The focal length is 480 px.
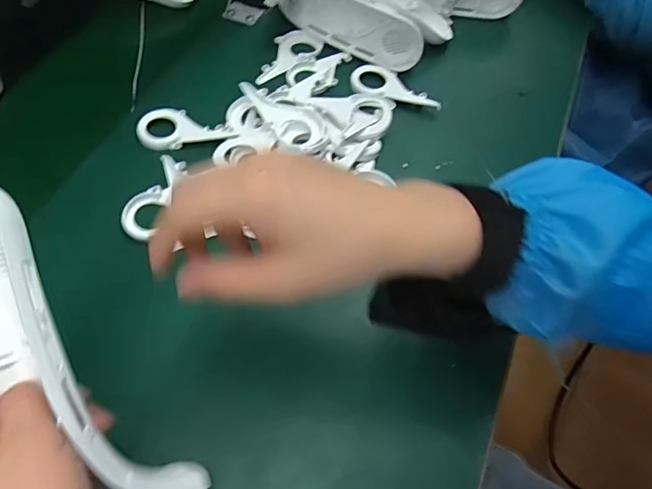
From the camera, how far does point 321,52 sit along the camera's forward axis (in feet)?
1.714

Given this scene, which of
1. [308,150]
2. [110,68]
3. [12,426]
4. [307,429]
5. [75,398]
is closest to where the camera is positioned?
[12,426]

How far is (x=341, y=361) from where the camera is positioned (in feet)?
1.102

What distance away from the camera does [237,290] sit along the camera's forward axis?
0.225 m

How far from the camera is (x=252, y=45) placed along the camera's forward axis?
0.519 metres

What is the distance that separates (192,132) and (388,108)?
181 millimetres

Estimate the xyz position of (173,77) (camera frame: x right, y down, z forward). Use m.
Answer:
(-0.160, -0.175, 0.499)

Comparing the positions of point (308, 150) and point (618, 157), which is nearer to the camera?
point (308, 150)

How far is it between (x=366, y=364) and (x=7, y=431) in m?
0.212

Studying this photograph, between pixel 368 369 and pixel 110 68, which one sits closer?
pixel 368 369

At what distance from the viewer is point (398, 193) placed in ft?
0.791

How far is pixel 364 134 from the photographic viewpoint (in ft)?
1.425

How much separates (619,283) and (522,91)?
32.7cm

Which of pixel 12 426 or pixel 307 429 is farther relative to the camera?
pixel 307 429

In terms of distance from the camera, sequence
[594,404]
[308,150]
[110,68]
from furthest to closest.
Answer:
[594,404] → [110,68] → [308,150]

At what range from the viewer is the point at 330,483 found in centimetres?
31.4

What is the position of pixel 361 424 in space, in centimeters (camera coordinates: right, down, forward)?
(2.4, 12.2, 32.3)

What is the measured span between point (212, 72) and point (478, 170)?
285mm

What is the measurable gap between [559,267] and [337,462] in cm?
18.8

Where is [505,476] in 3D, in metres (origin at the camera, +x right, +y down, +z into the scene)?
(0.176, 0.228, 0.478)

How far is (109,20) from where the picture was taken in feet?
1.825

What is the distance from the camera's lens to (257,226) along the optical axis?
213 millimetres

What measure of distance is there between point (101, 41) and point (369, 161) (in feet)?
1.132
